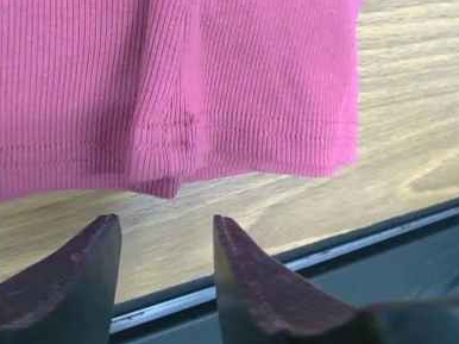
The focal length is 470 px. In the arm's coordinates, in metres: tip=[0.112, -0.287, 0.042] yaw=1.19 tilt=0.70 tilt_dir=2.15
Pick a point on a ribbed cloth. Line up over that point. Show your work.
Ribbed cloth: pixel (42, 37)
Spot straight below the gripper: (130, 193)
Gap right in the picture ≈ -0.029 m
Gap up in the picture ≈ 0.058 m
Picture right, in the arm's axes = (cos(yaw), sin(yaw)) = (cos(1.19), sin(1.19)) = (0.372, 0.928)
Picture up, in the arm's axes = (-sin(yaw), cos(yaw)) = (-0.928, 0.372)
Move = gap right × picture right + gap up × picture up = -0.029 × (0.372, 0.928) + 0.058 × (-0.928, 0.372) = (-0.065, -0.005) m
New position = tip + move = (0.112, -0.287) + (-0.065, -0.005) = (0.047, -0.292) m
Distance to move = √((-0.065)² + (-0.005)²) = 0.065 m
Lined up already (within 0.02 m)? 0.065 ≥ 0.02, so no
